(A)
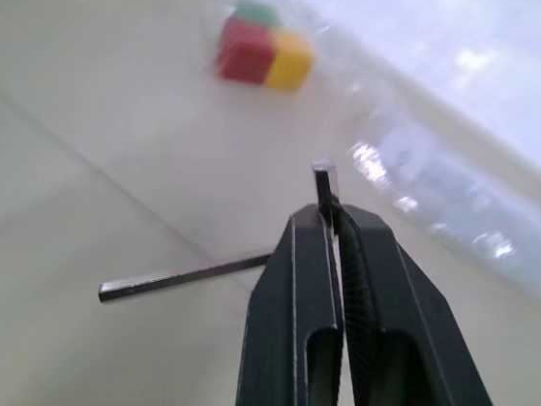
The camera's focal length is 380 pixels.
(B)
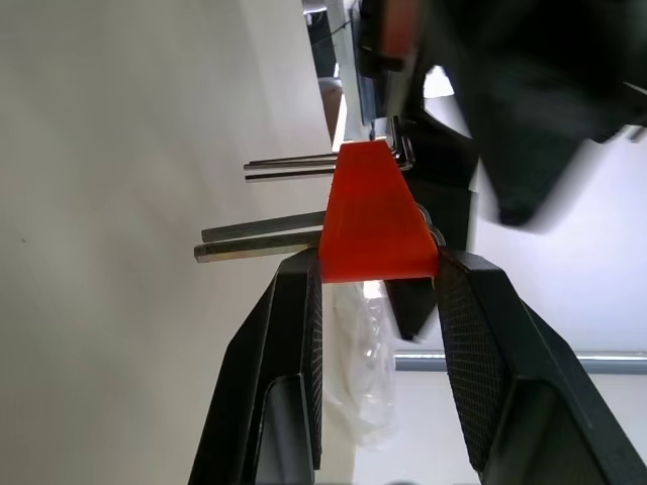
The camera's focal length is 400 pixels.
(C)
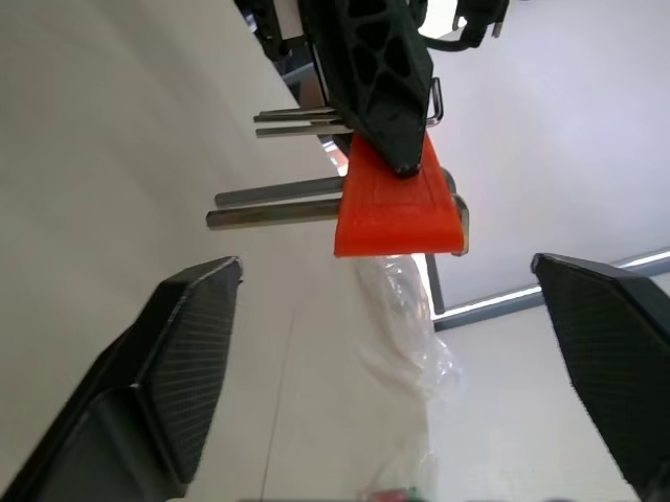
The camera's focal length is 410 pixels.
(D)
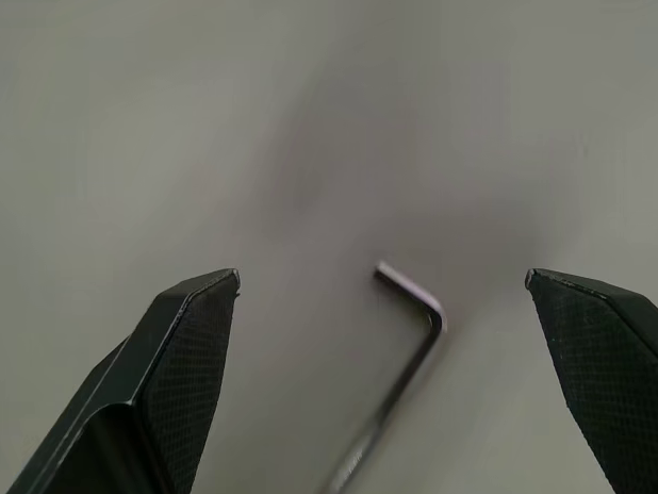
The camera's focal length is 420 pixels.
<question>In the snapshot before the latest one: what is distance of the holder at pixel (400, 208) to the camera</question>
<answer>Looks like 9.7 centimeters.</answer>
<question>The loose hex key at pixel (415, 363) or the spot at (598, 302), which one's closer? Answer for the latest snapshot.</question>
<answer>That would be the spot at (598, 302).</answer>
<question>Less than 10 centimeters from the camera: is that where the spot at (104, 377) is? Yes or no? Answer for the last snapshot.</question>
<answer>yes</answer>
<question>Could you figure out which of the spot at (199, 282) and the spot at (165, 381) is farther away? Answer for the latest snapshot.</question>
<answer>The more distant is the spot at (199, 282).</answer>
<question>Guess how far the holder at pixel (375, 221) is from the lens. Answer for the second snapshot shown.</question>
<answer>Close to 10.3 centimeters.</answer>
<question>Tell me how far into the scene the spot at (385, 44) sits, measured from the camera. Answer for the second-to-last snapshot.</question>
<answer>Estimated at 9.7 centimeters.</answer>
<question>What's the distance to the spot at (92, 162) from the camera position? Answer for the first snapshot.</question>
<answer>23.9 centimeters.</answer>
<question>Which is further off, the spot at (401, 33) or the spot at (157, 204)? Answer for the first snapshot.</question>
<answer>The spot at (401, 33) is further.</answer>
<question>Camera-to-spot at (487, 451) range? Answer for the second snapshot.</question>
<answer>It's about 6.5 centimeters away.</answer>
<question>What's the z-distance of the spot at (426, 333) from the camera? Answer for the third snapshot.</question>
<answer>That's 63.5 centimeters.</answer>
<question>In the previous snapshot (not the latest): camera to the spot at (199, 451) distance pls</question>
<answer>7.3 centimeters or so.</answer>
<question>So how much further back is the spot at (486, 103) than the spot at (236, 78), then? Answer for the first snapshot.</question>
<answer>Something like 20.4 centimeters.</answer>
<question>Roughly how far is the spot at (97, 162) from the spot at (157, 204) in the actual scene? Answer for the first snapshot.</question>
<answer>They're about 4.8 centimeters apart.</answer>
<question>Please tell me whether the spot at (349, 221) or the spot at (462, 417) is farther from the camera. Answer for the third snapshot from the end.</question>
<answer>The spot at (349, 221), it's more distant.</answer>
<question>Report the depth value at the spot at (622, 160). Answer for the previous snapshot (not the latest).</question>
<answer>Around 80.1 centimeters.</answer>
